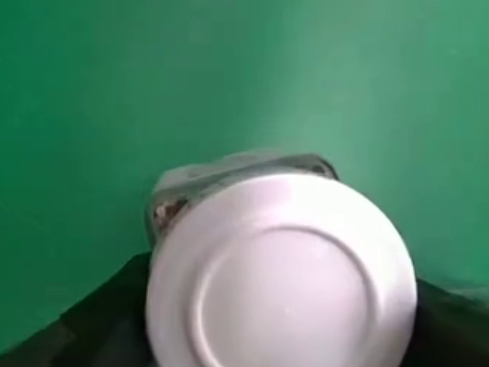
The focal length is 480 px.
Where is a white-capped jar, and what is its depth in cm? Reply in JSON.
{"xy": [282, 302], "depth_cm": 8.0}
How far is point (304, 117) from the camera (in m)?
0.21
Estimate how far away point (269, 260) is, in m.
0.08
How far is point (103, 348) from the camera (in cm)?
6.6
